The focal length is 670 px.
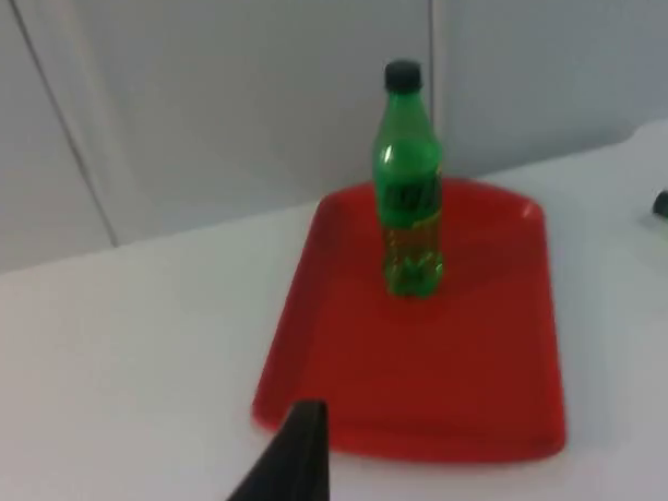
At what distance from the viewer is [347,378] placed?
591 mm

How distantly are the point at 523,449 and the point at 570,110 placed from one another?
0.50 metres

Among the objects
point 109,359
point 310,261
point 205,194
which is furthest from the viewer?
point 205,194

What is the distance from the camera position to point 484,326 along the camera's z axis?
2.047 ft

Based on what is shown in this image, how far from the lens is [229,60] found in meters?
0.68

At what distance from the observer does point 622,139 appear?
2.951 ft

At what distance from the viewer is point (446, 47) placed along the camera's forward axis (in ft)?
2.44

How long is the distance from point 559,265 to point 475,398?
0.666 ft

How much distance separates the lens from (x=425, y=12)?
71.3cm

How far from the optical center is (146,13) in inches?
24.84

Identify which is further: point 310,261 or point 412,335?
point 310,261

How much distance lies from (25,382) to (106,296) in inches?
4.76

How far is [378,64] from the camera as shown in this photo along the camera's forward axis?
2.404ft

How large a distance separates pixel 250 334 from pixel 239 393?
0.236ft

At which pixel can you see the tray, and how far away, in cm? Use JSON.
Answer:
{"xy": [425, 391], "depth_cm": 57.1}

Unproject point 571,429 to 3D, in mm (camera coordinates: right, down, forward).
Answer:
(189, 143, 534)

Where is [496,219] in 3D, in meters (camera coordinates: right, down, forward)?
(0.181, -0.034, 0.746)
